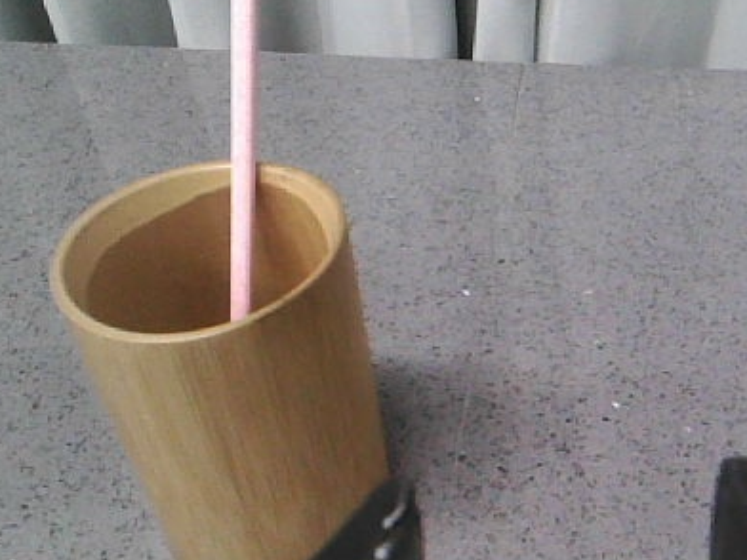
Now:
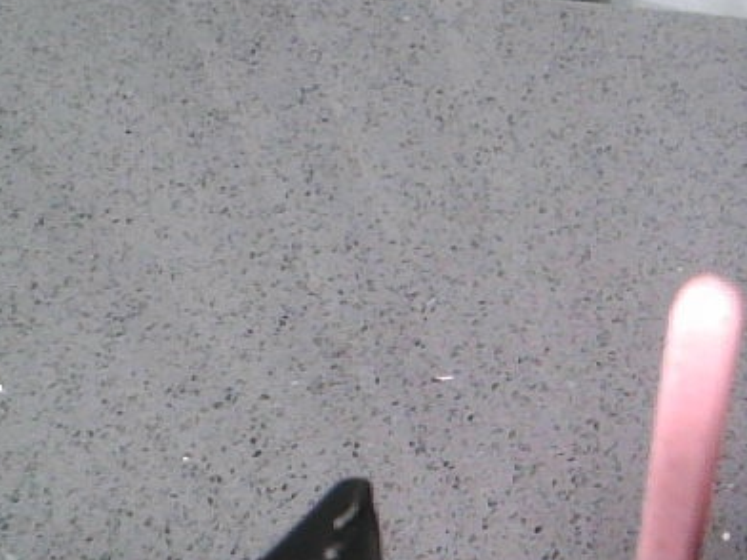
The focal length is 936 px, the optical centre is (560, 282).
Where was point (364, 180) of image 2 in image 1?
[130, 148]
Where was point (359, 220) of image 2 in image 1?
[125, 167]
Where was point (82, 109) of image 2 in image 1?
out of view
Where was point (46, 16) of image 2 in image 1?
out of view
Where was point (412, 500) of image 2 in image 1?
hidden
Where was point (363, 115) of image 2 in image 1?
[130, 116]
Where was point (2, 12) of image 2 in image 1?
out of view
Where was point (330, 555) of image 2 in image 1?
on the gripper
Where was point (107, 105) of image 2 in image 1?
out of view
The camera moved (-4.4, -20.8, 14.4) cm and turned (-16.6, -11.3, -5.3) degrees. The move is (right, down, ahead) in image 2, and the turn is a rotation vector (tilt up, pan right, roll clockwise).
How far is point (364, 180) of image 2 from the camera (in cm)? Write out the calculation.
Same point in image 1: (130, 148)
Lens distortion: small
Corrected for the turn = (130, 148) rotated by (16.6, 11.3, 5.3) degrees = (337, -163)
Shift in y = -163 - 180 = -343 px
Pixels from centre = -163 - 282 = -445 px
Depth = (focal length × move down - pixels from centre × move ahead) / shift = (936 × (-20.8) - (-445) × 14.4) / (-343) = (-19468.8 - (-6408)) / (-343) = -13060.8 / (-343) = 38.1 cm
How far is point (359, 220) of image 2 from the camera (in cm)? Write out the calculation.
Same point in image 1: (125, 167)
Lens distortion: small
Corrected for the turn = (125, 167) rotated by (16.6, 11.3, 5.3) degrees = (332, -142)
Shift in y = -142 - 220 = -362 px
Pixels from centre = -142 - 282 = -424 px
Depth = (focal length × move down - pixels from centre × move ahead) / shift = (936 × (-20.8) - (-424) × 14.4) / (-362) = (-19468.8 - (-6105.6)) / (-362) = -13363.2 / (-362) = 36.9 cm
